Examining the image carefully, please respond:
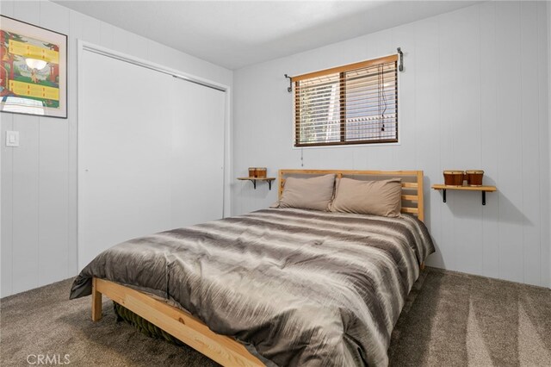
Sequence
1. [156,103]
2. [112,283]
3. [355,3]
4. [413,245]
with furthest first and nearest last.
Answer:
[156,103] → [355,3] → [413,245] → [112,283]

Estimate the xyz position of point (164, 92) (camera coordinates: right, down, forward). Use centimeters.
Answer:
(-134, -110, 349)

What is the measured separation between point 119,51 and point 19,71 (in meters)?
0.93

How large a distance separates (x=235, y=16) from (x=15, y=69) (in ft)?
6.30

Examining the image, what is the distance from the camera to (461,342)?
5.43 ft

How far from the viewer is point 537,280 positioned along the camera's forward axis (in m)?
2.41

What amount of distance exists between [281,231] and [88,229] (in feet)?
6.62

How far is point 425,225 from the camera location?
2.87 meters

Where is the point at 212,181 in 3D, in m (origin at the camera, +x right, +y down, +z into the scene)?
(-0.90, -0.03, 4.12)

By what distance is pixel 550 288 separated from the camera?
235cm

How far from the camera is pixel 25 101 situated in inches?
94.3

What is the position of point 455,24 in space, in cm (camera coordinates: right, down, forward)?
(167, -148, 269)

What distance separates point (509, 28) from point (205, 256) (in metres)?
3.07

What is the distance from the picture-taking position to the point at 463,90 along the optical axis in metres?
2.67

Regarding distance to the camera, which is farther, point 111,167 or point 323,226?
point 111,167

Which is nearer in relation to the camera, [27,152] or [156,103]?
[27,152]

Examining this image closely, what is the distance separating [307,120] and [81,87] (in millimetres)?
2440

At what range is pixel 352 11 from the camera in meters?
2.70

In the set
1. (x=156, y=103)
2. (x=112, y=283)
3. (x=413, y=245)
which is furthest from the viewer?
(x=156, y=103)

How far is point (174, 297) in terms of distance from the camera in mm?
1401

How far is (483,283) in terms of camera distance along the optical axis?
249 cm

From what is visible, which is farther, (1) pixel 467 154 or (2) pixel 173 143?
(2) pixel 173 143

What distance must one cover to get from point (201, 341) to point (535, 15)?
3399 millimetres
